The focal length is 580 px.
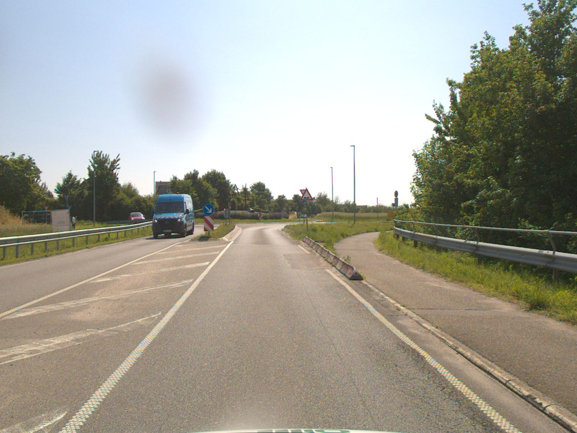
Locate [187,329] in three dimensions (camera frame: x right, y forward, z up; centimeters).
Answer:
(-132, 758, -140)

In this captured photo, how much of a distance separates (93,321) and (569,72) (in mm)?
13259

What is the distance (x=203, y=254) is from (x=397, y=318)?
12242 millimetres

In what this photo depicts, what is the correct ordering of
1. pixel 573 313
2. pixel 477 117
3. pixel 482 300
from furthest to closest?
pixel 477 117, pixel 482 300, pixel 573 313

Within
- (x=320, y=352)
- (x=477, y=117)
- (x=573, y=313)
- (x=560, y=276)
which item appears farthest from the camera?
(x=477, y=117)

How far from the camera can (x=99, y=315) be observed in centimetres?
845

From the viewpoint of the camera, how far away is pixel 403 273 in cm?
1487

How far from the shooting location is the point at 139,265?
1632 cm

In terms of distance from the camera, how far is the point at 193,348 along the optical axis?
654cm

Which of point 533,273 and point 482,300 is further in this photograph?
point 533,273

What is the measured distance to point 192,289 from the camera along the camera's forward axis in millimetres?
11330

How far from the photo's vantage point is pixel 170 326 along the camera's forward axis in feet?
25.2

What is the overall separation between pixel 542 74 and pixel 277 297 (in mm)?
9363

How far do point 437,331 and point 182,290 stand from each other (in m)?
5.39

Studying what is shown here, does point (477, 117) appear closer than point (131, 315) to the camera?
No

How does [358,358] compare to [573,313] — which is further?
[573,313]

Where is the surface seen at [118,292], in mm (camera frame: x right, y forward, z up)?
(-3212, 10921, -1366)

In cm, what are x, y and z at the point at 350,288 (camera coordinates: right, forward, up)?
(122, 1153, -136)

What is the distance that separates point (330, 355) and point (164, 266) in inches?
406

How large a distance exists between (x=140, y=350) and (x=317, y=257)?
13.2 metres

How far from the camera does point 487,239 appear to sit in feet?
56.5

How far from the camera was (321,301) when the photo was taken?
10.0 metres

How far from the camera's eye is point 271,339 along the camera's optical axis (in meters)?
7.14
